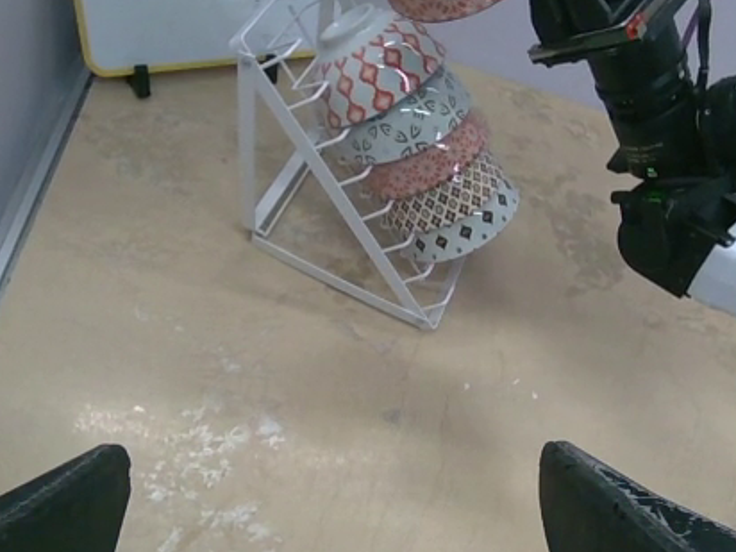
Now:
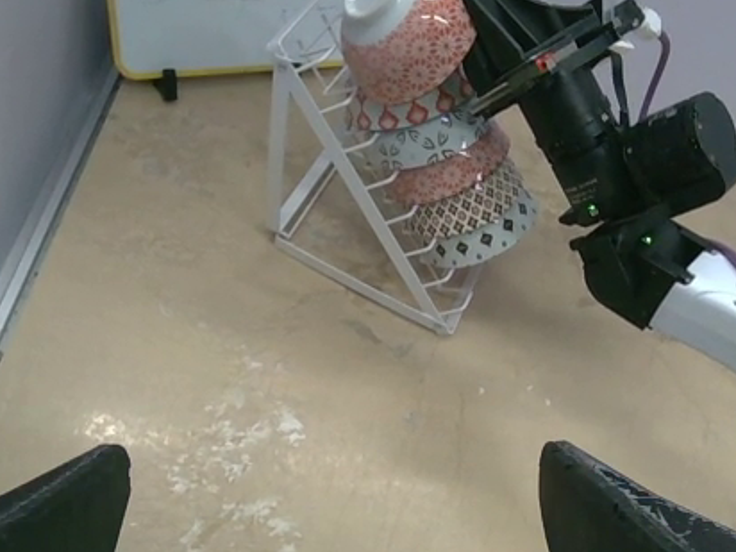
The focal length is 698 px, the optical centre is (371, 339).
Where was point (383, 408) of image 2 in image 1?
[365, 407]
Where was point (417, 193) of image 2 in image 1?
[392, 188]
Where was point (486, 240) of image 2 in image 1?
[466, 233]
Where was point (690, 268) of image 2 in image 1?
moved
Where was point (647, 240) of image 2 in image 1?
moved
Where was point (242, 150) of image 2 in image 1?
[218, 146]
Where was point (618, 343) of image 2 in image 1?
[607, 334]
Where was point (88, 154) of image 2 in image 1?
[60, 155]
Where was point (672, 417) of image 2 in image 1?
[663, 406]
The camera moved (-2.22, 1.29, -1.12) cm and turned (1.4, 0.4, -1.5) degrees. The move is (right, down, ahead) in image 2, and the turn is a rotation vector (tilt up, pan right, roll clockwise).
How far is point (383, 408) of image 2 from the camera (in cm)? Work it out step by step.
Same point in image 1: (365, 407)
Lens distortion: small
Corrected for the turn = (365, 407) rotated by (-1.4, -0.4, 1.5) degrees = (358, 424)
Shift in x = 358 - 383 = -25 px
Pixels from centre = 358 - 371 = -13 px
Depth = (focal length * move right - pixels from centre * move ahead) / shift = (698 * (-2.22) - (-13) * (-1.12)) / (-25) = (-1549.56 - 14.56) / (-25) = -1564.12 / (-25) = 62.6 cm
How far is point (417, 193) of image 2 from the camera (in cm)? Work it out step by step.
Same point in image 1: (392, 188)
Lens distortion: small
Corrected for the turn = (392, 188) rotated by (-1.4, -0.4, 1.5) degrees = (391, 206)
Shift in x = 391 - 417 = -26 px
Pixels from centre = 391 - 371 = 20 px
Depth = (focal length * move right - pixels from centre * move ahead) / shift = (698 * (-2.22) - 20 * (-1.12)) / (-26) = (-1549.56 - (-22.4)) / (-26) = -1527.16 / (-26) = 58.7 cm
